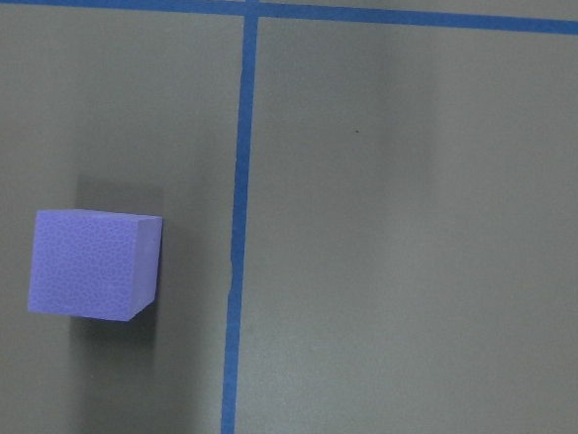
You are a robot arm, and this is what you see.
- If I'm looking through this camera, how far away is the surface at (541,379)?
a) 22 cm
b) 34 cm
- b)
- For this image, determine the depth of the surface at (458,33).
a) 62 cm
b) 33 cm
c) 9 cm
d) 17 cm
- b)
- In this picture, how far from the camera is the surface at (472,316)?
a) 69 cm
b) 33 cm
- b)
- How long would a straight line from the surface at (472,316) to the surface at (458,33) be?
a) 43 cm
b) 10 cm
c) 5 cm
d) 21 cm
- d)
- From the camera, how far is the surface at (355,115)?
a) 10 cm
b) 15 cm
c) 22 cm
d) 33 cm
- d)
- Estimate the camera's range to the surface at (298,183).
a) 33 cm
b) 66 cm
c) 131 cm
- a)
- The surface at (367,234) and the surface at (355,115): distance?
a) 1 cm
b) 9 cm
c) 3 cm
d) 5 cm
- b)
